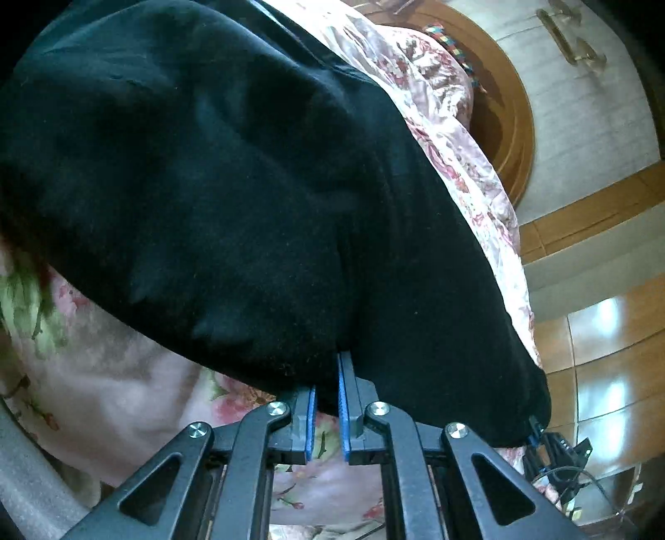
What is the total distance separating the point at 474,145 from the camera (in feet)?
1.905

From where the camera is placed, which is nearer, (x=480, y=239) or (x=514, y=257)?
(x=480, y=239)

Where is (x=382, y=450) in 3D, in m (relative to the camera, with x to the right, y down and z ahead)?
(0.017, 0.049, 0.066)

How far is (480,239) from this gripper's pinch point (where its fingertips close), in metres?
0.440

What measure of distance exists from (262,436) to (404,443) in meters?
0.042

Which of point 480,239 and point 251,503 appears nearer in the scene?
point 251,503

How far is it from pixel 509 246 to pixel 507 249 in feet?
0.068

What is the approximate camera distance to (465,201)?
0.426m

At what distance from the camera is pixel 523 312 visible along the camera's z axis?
480 millimetres

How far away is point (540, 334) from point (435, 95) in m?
1.482

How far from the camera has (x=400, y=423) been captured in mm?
72

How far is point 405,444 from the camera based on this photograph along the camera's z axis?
6.2cm

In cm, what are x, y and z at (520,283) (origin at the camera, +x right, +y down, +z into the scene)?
(47.6, -1.6, 49.9)

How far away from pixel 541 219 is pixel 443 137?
1908mm

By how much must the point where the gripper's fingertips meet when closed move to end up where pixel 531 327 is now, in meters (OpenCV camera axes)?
(0.533, 0.061, 0.373)

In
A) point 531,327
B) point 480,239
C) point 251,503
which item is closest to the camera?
point 251,503

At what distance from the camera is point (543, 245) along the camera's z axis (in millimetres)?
1492

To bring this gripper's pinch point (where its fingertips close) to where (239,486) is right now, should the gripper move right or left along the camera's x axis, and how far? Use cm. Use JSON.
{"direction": "left", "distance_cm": 2.1}

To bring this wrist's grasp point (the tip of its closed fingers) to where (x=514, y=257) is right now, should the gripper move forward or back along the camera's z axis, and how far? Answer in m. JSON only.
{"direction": "forward", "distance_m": 0.389}

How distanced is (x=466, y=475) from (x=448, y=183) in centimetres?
45.4

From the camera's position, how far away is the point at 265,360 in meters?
0.099

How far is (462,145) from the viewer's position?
0.570 m

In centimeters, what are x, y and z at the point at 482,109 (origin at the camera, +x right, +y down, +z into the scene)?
(105.1, -122.7, 116.0)

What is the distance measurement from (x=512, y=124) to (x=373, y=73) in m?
1.684

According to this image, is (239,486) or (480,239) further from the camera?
(480,239)

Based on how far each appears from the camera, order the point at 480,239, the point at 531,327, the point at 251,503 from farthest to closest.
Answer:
the point at 531,327 > the point at 480,239 > the point at 251,503

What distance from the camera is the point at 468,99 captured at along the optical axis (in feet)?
3.138
